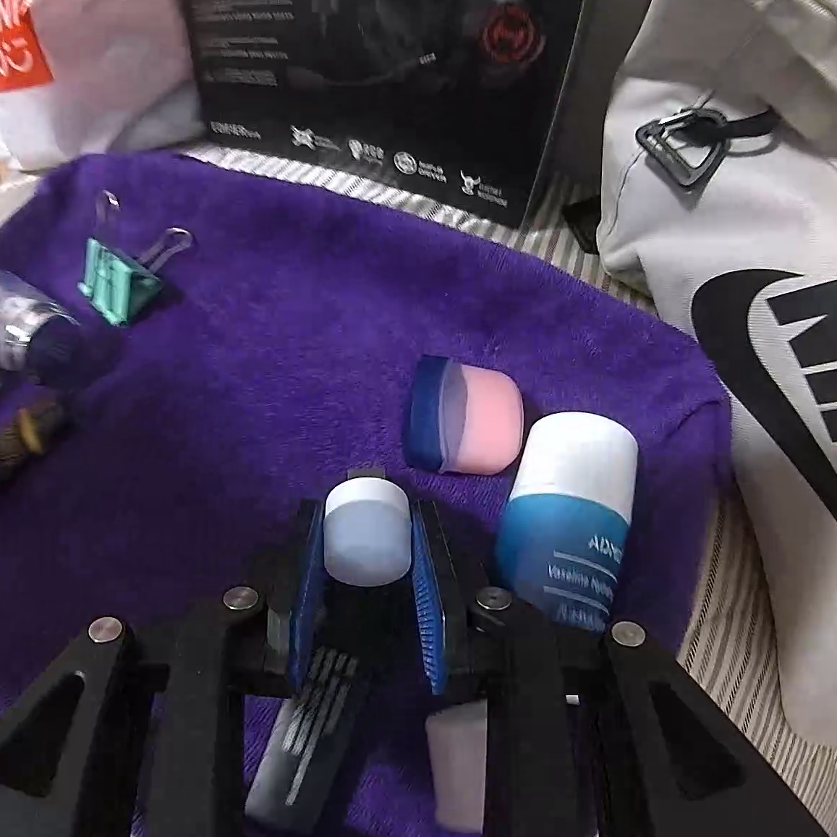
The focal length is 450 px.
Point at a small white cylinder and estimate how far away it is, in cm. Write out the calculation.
Pixel: (367, 510)
Opposite edges: (324, 532), (410, 531)
Span in the image = √((410 - 324)² + (532 - 531)²) = 86 px
Real span ≈ 2.2 cm
Distance = focal length × real span / span in the image = 450 × 2.2 / 86 = 11.5 cm
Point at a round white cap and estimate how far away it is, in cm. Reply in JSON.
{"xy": [581, 455], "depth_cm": 10.6}
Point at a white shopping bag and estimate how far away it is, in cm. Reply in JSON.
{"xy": [103, 95], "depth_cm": 19.2}
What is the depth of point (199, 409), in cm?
15.0
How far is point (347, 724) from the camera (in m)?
0.093
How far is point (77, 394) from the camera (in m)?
0.152
